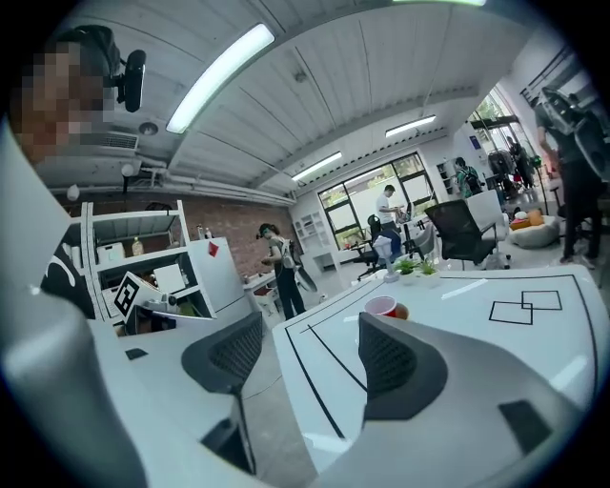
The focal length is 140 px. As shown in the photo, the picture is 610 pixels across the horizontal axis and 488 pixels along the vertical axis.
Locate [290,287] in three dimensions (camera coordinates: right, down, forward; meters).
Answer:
(-0.222, 0.620, 2.034)

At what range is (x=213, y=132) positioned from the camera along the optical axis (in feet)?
4.853

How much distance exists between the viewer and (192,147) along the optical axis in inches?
58.93

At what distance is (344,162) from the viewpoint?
389.4 cm

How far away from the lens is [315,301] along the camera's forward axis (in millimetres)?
2656

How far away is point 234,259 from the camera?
2.567 meters

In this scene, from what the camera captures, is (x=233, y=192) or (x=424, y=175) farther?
(x=424, y=175)

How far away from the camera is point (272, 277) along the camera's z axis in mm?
2524

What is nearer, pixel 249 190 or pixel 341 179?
pixel 249 190

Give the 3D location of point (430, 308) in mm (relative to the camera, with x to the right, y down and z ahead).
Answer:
(321, 165, 286)

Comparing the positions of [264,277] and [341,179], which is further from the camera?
[341,179]

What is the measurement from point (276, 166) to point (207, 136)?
5.606ft

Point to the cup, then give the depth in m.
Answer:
(381, 306), 0.298 m

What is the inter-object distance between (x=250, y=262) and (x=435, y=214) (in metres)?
3.065

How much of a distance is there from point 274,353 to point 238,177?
10.625ft

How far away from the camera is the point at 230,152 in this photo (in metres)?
1.985

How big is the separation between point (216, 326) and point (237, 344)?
146 mm

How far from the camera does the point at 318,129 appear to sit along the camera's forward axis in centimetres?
221.1
